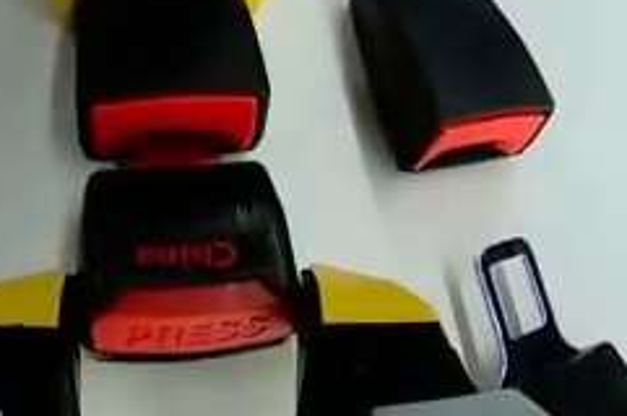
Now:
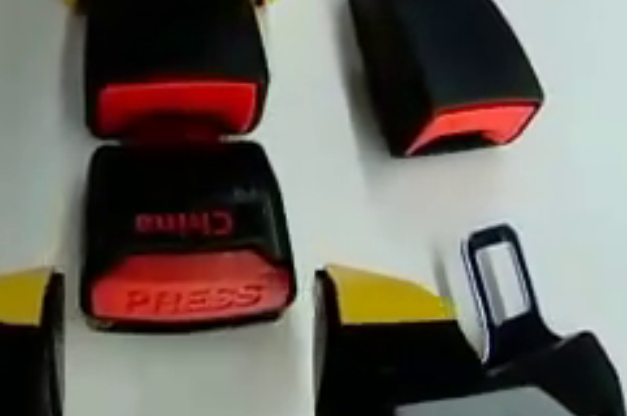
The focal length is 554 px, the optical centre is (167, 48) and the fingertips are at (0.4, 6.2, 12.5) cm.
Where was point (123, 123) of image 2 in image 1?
[119, 145]
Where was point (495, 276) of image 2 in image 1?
[510, 291]
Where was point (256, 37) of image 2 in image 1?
[255, 51]
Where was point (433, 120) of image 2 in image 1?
[442, 133]
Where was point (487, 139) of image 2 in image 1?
[498, 150]
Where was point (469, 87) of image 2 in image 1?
[477, 97]
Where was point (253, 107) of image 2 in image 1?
[254, 123]
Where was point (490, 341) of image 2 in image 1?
[507, 357]
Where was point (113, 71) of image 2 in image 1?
[106, 91]
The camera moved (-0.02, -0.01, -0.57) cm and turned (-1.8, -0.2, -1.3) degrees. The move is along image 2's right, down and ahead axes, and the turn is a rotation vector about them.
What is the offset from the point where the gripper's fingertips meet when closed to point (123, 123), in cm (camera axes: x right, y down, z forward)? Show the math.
Match in image 1: (119, 145)
Lens distortion: small
With the camera's turn undone = (119, 145) rotated by (1.8, 0.2, 1.3) degrees = (119, 126)
Shift in x = 119 - 123 = -4 px, too small to triangulate
Depth ≈ 15.5 cm
Right of the camera = (x - centre x) · depth / focal length = (123 - 167) · 15.5 / 554 = -1.2 cm
Down from the camera = (y - centre y) · depth / focal length = (123 - 48) · 15.5 / 554 = 2.1 cm
Offset = (right, down, depth) - fingertips = (-1.2, 2.1, 15.5) - (0.4, 6.2, 12.5) = (-1.6, -4.1, 3.0) cm
Is that point where the fingertips would close? no
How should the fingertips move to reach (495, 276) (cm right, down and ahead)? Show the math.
Match in image 1: (510, 291)
Lens distortion: too large to triangulate
Depth ≈ 13.7 cm
Right of the camera ≈ 10.0 cm
Down from the camera ≈ 7.0 cm
Offset = (right, down, depth) - fingertips = (10.0, 7.0, 13.7) - (0.4, 6.2, 12.5) = (9.6, 0.8, 1.2) cm
Is that point where the fingertips would close? no
